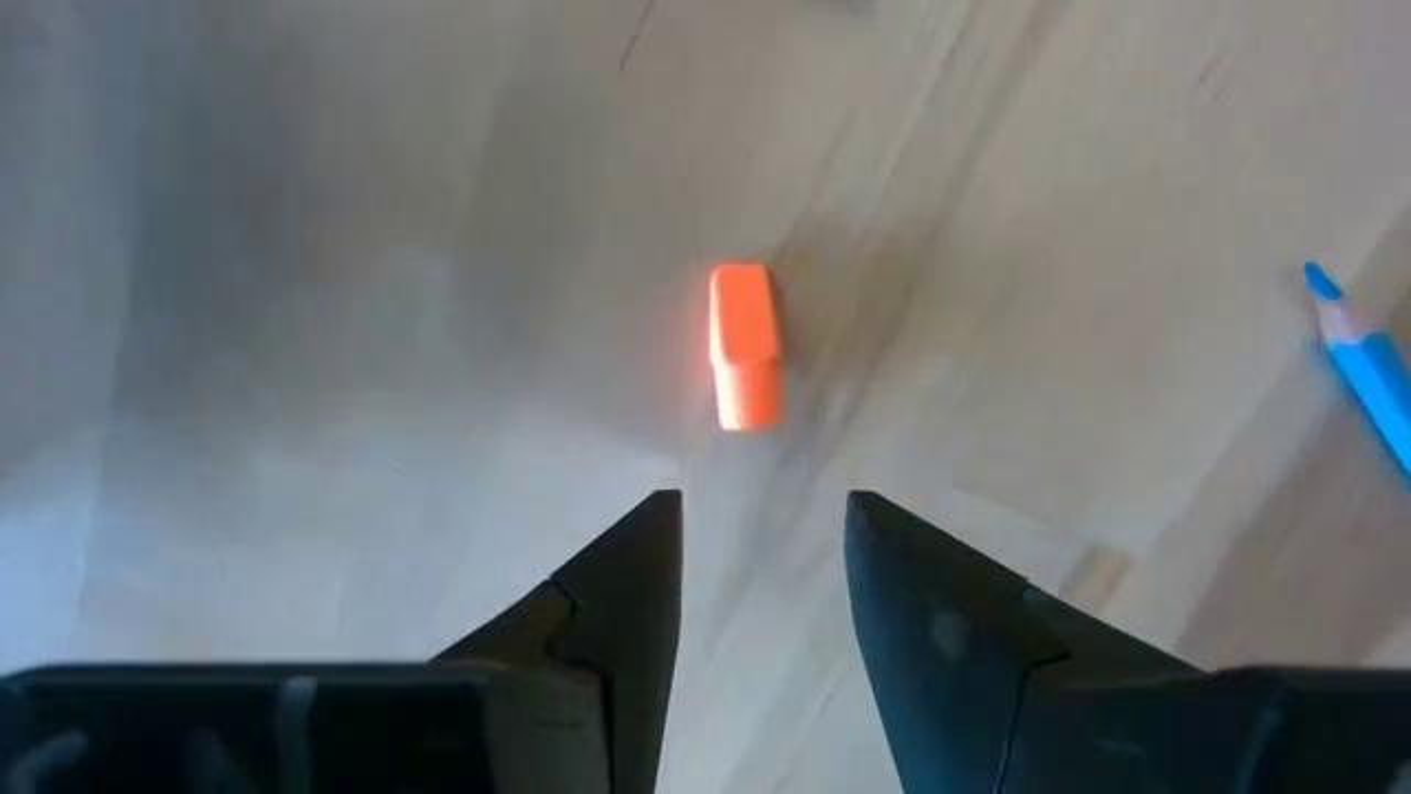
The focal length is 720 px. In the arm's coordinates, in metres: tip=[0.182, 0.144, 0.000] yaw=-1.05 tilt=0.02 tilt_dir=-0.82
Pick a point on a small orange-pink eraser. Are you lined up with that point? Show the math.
Small orange-pink eraser: pixel (746, 345)
Going straight down, the gripper lands at: (768, 490)
Gap right in the image ≈ -0.005 m
Gap up in the image ≈ 0.028 m
Image right, in the arm's axes = (cos(yaw), sin(yaw)) = (cos(-1.05), sin(-1.05)) = (0.498, -0.867)
Image up, in the arm's axes = (-sin(yaw), cos(yaw)) = (0.867, 0.498)
Move = gap right × image right + gap up × image up = -0.005 × (0.498, -0.867) + 0.028 × (0.867, 0.498) = (0.022, 0.018) m
New position = tip + move = (0.182, 0.144) + (0.022, 0.018) = (0.204, 0.162) m
Length of the move = √(0.022² + 0.018²) = 0.028 m
Lined up (within 0.02 m)? 0.028 ≥ 0.02, so no
